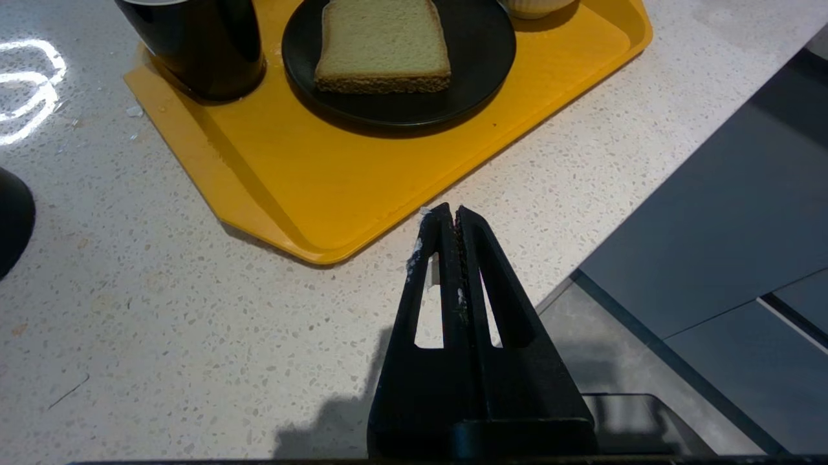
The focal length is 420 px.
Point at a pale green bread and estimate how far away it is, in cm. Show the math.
Position in the image: (383, 42)
Edge pixels: (323, 46), (446, 46)
Size in pixels = 446 - 323 = 123 px
Real size ~ 10.2 cm
Depth = focal length * real size / size in pixels = 420 * 10.2 / 123 = 34.8 cm
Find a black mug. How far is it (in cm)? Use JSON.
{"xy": [199, 33], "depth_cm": 28.5}
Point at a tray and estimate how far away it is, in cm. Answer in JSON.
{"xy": [312, 181], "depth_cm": 31.3}
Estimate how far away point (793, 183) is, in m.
0.555
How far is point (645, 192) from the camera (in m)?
0.315
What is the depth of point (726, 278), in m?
0.741
